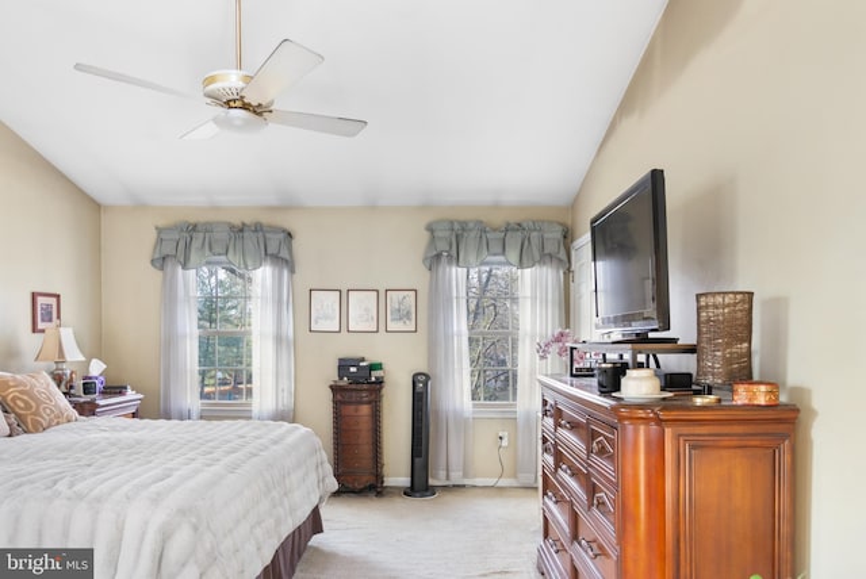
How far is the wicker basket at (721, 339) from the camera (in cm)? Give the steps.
Edge pixels: (723, 291), (723, 386)
True size: about 31.3 cm
Size in pixels = 386 - 291 = 95 px
Focal length: about 660 px
Depth = focal length * true size / size in pixels = 660 * 31.3 / 95 = 217.5 cm
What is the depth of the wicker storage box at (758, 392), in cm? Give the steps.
Edge pixels: (732, 391), (779, 394)
True size: about 14.5 cm
Size in pixels = sqrt((779 - 732)^2 + (394 - 391)^2) = 47 px
Depth = focal length * true size / size in pixels = 660 * 14.5 / 47 = 203.6 cm
